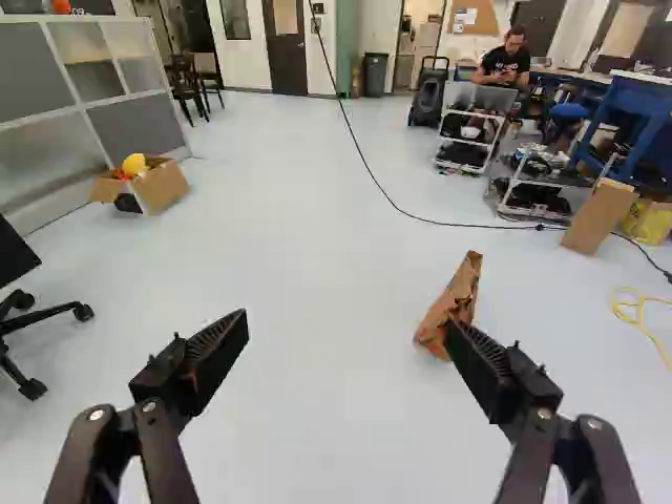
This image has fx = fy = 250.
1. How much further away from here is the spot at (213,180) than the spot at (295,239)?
I'd say 0.68 m.
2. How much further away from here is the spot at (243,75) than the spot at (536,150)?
I'd say 3.77 m.
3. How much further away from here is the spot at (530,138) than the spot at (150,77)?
I'd say 1.68 m.
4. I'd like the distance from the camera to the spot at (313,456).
0.80 m or so.
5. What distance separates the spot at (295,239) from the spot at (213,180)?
Somewhere around 1.31 m.
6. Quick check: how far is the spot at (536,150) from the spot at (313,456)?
Looks like 2.77 m.
